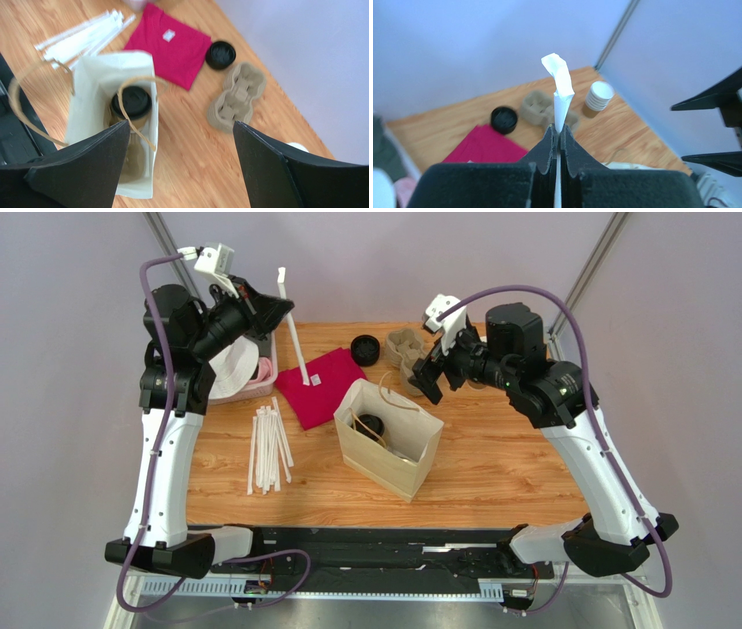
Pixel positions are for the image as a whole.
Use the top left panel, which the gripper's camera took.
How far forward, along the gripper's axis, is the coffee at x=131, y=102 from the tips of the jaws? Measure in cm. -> Approximately 16.9 centimeters.
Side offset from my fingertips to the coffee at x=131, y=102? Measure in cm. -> It comes to 10.6 centimeters left.
